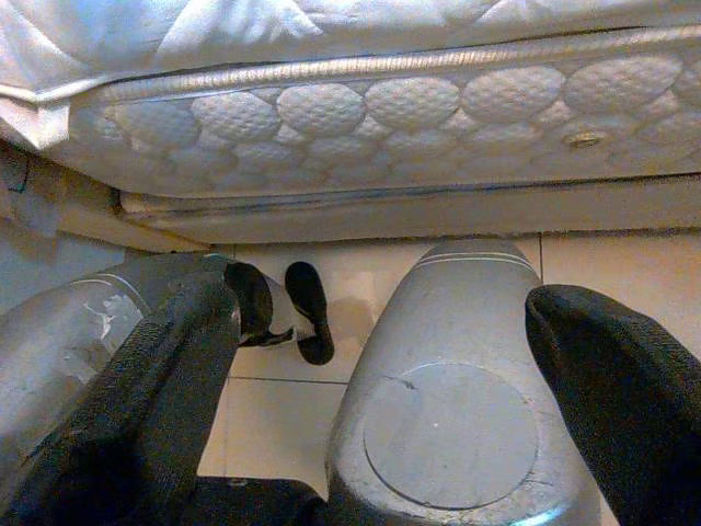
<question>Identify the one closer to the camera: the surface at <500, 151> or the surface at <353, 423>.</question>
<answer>The surface at <353, 423>.</answer>
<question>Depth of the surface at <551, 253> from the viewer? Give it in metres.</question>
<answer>0.649 m.</answer>
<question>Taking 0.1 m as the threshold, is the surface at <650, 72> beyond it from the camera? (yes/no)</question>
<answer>Yes.</answer>
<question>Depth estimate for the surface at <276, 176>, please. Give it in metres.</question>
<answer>0.465 m.</answer>
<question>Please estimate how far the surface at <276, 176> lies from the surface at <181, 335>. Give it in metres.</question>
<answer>0.405 m.</answer>
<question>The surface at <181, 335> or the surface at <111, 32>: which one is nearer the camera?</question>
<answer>The surface at <181, 335>.</answer>
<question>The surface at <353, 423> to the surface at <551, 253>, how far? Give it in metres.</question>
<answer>0.587 m.</answer>
